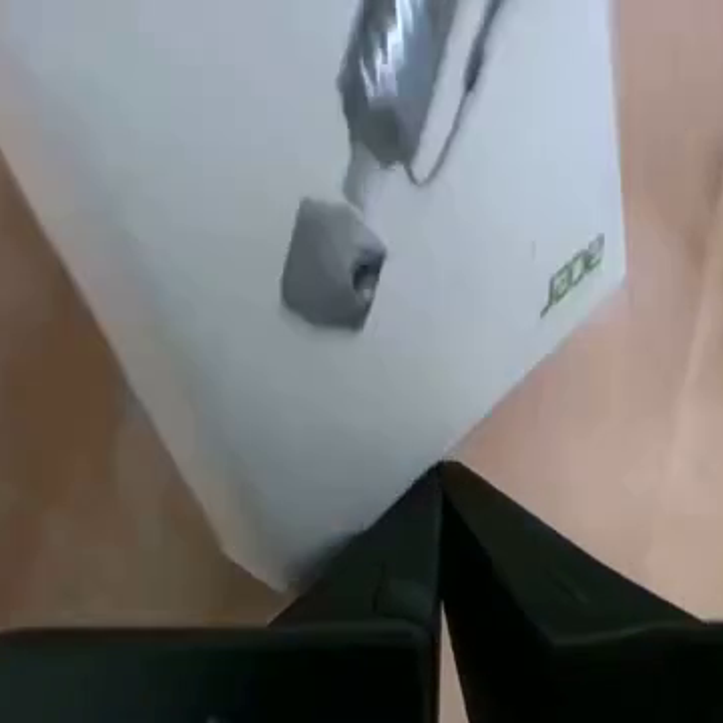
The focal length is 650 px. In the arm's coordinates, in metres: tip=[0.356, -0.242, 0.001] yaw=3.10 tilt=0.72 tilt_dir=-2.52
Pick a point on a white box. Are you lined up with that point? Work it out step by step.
White box: at (159, 103)
Where the gripper would land if it went straight down: (398, 478)
Error right in the image: about -0.050 m
Error up in the image: about 0.046 m
Image right, in the arm's axes = (cos(yaw), sin(yaw)) = (cos(3.10), sin(3.10)) = (-0.999, 0.042)
Image up, in the arm's axes = (-sin(yaw), cos(yaw)) = (-0.042, -0.999)
Move = error right * image right + error up * image up = -0.050 * (-0.999, 0.042) + 0.046 * (-0.042, -0.999) = (0.048, -0.048) m
New position = tip + move = (0.356, -0.242) + (0.048, -0.048) = (0.404, -0.290) m
Length of the move = sqrt(0.048^2 + (-0.048)^2) = 0.068 m
Lined up (within 0.02 m)? 0.068 >= 0.02, so no
